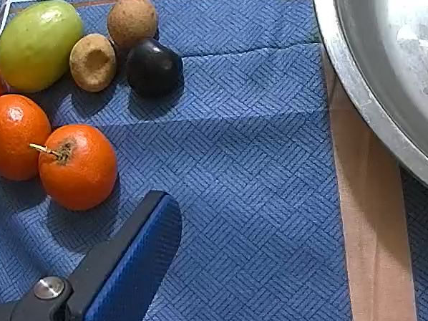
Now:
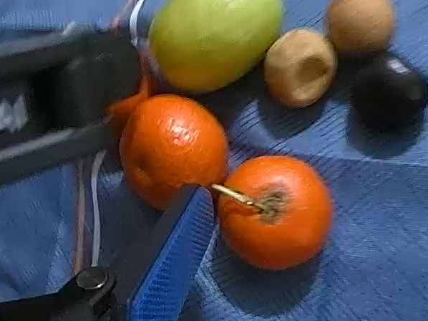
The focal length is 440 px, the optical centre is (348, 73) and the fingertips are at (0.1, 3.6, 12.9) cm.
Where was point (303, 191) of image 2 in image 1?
[87, 142]
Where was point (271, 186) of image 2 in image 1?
[64, 140]
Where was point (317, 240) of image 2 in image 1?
[105, 182]
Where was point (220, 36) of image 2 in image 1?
[35, 45]
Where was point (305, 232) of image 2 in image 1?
[92, 173]
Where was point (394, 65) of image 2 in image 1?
[148, 46]
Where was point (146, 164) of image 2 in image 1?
out of view
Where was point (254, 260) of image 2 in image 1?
[64, 202]
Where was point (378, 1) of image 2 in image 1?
[139, 2]
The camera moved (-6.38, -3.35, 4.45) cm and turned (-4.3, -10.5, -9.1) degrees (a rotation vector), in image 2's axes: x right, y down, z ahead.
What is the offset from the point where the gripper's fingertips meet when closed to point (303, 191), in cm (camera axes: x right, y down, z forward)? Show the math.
Same point in image 1: (87, 142)
Lens distortion: too large to triangulate
Depth ~ 12.3 cm
Right of the camera = (x - centre x) * depth / focal length = (303 - 348) * 12.3 / 440 = -1.3 cm
Down from the camera = (y - centre y) * depth / focal length = (191 - 73) * 12.3 / 440 = 3.3 cm
From the fingertips = (right, down, depth) - fingertips = (-1.3, 3.3, 12.3) - (0.1, 3.6, 12.9) = (-1.4, -0.3, -0.6) cm
Would closing now pinch that exact spot? yes
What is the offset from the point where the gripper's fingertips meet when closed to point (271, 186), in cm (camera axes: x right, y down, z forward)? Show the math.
Same point in image 1: (64, 140)
Lens distortion: noticeable, but triangulation still works here
Without the rotation = (64, 140) rotated by (4.3, 10.5, 9.1) degrees = (164, 67)
Parallax in y = 67 - 186 = -119 px
Pixels from centre = 67 - 73 = -6 px
Depth = (focal length * move down - pixels from centre * move ahead) / parallax = (440 * (-3.35) - (-6) * 4.45) / (-119) = (-1474 - (-26.7)) / (-119) = -1447.3 / (-119) = 12.2 cm
Right of the camera = (x - centre x) * depth / focal length = (271 - 348) * 12.2 / 440 = -2.1 cm
Down from the camera = (y - centre y) * depth / focal length = (186 - 73) * 12.2 / 440 = 3.1 cm
From the fingertips = (right, down, depth) - fingertips = (-2.1, 3.1, 12.2) - (0.1, 3.6, 12.9) = (-2.2, -0.5, -0.7) cm
Would closing now pinch that exact spot? maybe
